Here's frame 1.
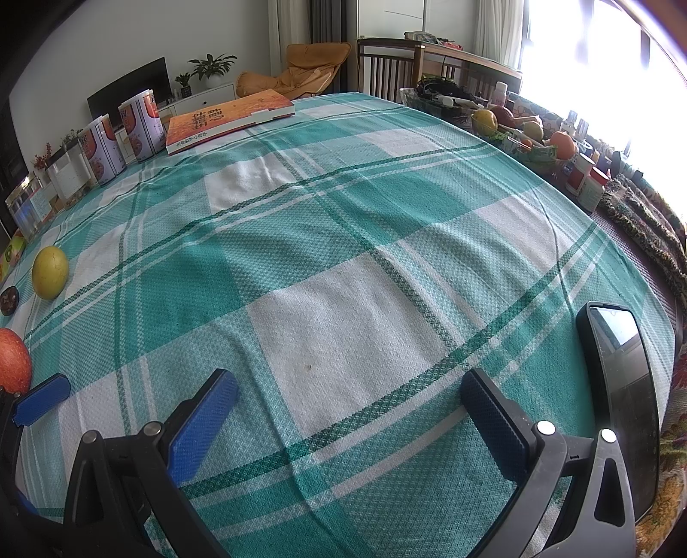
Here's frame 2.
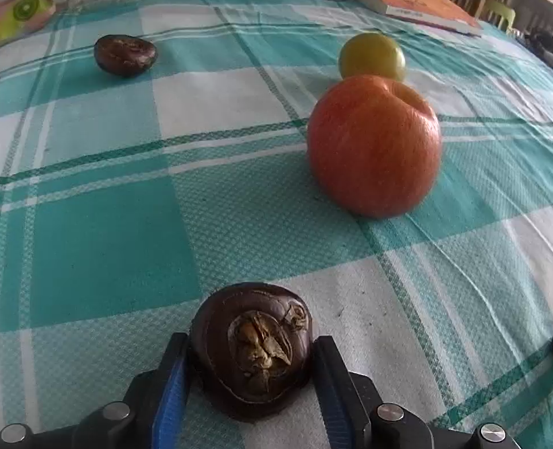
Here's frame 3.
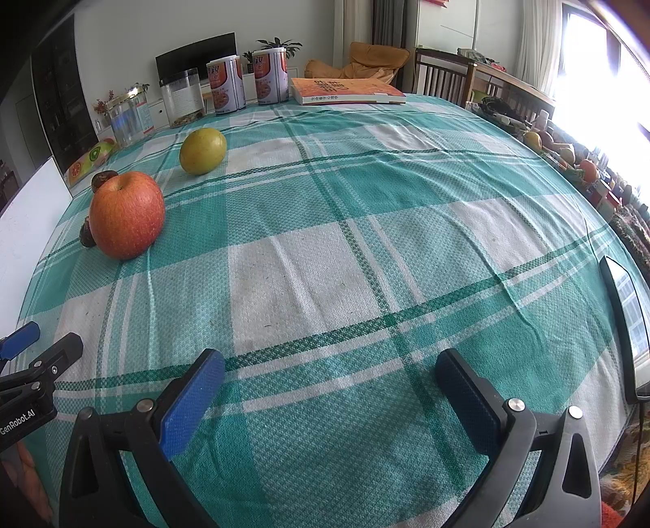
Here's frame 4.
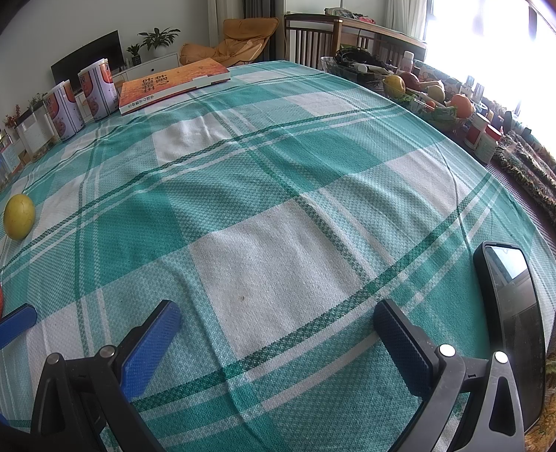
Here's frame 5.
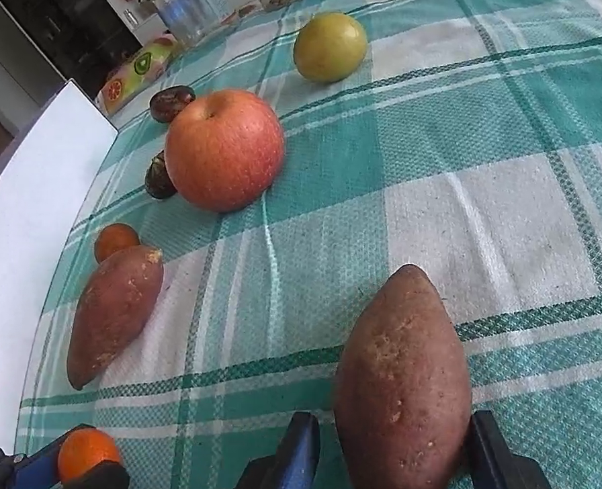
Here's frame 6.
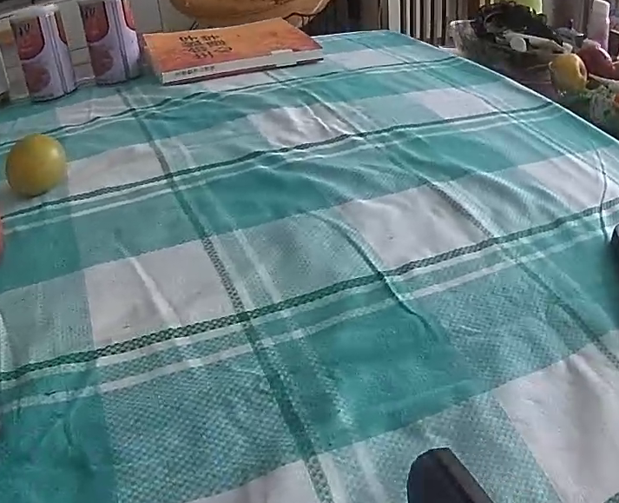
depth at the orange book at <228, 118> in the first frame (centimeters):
29.7
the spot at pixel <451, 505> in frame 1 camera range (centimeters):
7.5
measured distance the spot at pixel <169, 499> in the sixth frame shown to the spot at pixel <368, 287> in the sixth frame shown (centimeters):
15.8
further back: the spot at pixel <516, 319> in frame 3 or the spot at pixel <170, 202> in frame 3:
spot at pixel <170, 202> in frame 3
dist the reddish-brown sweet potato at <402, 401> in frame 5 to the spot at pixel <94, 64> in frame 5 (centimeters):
360.1
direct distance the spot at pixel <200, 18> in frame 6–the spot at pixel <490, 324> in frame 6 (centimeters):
192.2
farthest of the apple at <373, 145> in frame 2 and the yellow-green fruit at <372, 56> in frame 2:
yellow-green fruit
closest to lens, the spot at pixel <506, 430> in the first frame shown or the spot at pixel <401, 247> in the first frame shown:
spot at pixel <506, 430> in the first frame shown
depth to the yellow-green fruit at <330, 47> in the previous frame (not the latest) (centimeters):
24.8
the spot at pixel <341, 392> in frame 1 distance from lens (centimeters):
10.7
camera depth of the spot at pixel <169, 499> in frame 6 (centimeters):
18.8
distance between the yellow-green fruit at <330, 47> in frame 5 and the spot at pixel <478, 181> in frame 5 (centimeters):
14.4
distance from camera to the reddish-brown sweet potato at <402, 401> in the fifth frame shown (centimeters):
9.4
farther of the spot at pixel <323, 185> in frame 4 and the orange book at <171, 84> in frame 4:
orange book at <171, 84> in frame 4
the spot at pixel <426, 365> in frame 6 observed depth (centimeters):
25.0
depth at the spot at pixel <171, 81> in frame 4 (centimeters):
31.6
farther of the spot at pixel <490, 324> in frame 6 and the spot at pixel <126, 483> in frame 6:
spot at pixel <490, 324> in frame 6
